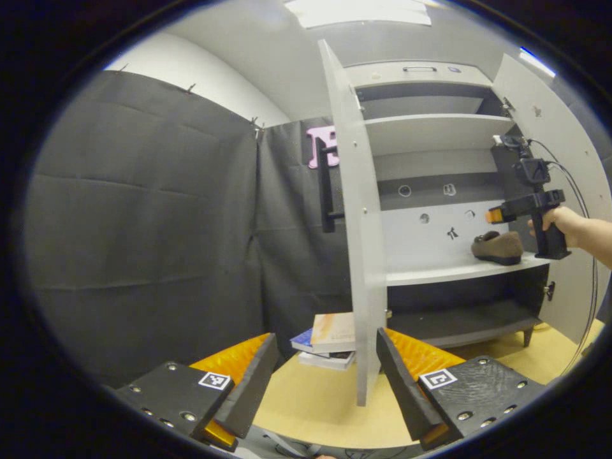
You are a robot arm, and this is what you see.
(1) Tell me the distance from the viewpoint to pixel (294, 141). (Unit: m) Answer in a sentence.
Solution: It's 0.841 meters away.
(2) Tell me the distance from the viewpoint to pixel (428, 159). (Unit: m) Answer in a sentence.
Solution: It's 0.599 meters away.
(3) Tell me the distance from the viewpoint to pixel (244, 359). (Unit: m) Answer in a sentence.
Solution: It's 0.102 meters away.
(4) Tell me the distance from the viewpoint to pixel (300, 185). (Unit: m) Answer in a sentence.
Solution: It's 0.831 meters away.
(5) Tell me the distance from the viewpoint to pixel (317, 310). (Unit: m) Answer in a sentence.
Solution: It's 0.783 meters away.
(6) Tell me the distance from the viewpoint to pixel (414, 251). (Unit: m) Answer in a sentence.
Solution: It's 0.621 meters away.
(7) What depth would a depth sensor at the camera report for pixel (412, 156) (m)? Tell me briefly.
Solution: Depth: 0.625 meters.
